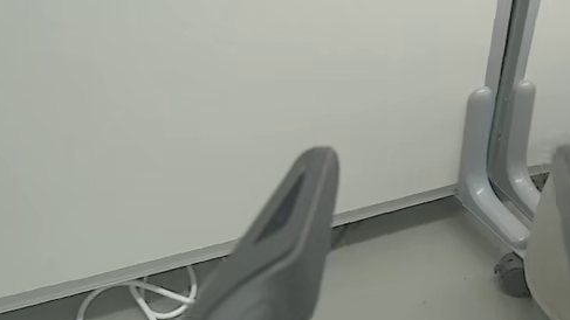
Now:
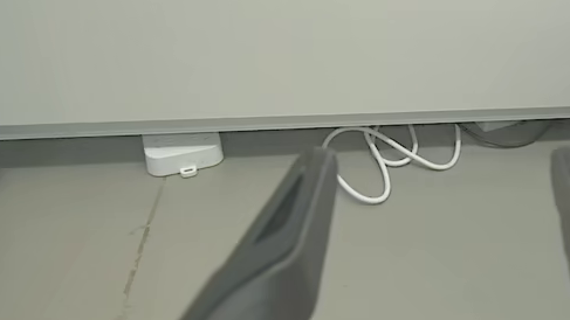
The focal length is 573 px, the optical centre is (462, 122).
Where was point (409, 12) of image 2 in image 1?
[146, 151]
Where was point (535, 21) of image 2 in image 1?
[295, 134]
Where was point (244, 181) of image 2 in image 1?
out of view
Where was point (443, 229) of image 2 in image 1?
out of view
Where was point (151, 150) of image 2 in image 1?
out of view
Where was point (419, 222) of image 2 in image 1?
out of view
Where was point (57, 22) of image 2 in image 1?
out of view
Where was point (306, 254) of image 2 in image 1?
on the gripper
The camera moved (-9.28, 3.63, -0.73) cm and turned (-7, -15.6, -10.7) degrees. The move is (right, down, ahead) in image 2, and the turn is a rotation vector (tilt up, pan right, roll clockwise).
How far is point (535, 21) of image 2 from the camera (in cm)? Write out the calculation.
Same point in image 1: (295, 134)
Lens distortion: small
Corrected for the turn = (295, 134) rotated by (7, 15.6, 10.7) degrees = (461, 49)
Shift in x = 461 − 535 = -74 px
Pixels from centre = 461 − 462 = -1 px
Depth = (focal length × move right − pixels from centre × move ahead) / shift = (573 × (-9.28) − (-1) × (-0.73)) / (-74) = (-5317.44 − 0.73) / (-74) = -5318.17 / (-74) = 71.9 cm
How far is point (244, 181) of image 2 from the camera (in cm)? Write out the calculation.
Same point in image 1: out of view, so can't triangulate
Depth ≈ 73.7 cm
